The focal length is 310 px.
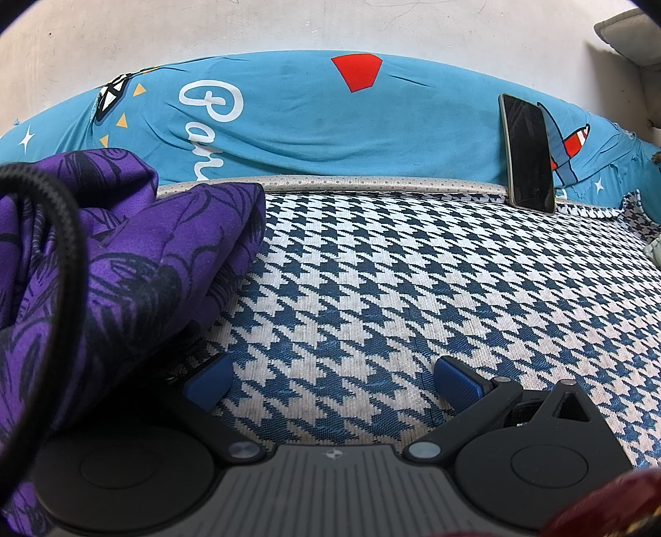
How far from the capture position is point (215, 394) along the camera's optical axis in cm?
11.2

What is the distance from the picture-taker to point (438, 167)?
1.115 ft

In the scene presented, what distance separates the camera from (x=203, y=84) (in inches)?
11.21

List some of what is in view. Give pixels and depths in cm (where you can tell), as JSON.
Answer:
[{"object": "black cable", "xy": [62, 231]}, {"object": "blue cushion", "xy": [331, 124], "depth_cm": 31.7}, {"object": "phone", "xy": [529, 153], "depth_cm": 31.5}]

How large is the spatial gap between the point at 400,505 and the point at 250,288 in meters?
0.17

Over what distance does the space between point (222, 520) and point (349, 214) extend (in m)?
0.26

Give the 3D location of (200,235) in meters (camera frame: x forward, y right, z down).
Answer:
(0.102, -0.047, -0.018)

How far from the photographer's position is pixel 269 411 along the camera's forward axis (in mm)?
129

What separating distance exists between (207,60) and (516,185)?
0.42m

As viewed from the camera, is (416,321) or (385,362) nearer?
(385,362)

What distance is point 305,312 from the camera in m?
0.18

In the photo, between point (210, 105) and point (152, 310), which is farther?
point (210, 105)

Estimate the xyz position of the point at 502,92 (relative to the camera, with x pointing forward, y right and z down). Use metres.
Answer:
(0.314, 0.233, -0.267)

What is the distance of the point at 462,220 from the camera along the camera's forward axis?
0.28m

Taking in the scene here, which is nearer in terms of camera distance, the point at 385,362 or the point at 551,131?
the point at 385,362

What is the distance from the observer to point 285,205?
0.28m

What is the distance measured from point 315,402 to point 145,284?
9.2 centimetres

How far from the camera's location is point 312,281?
200mm
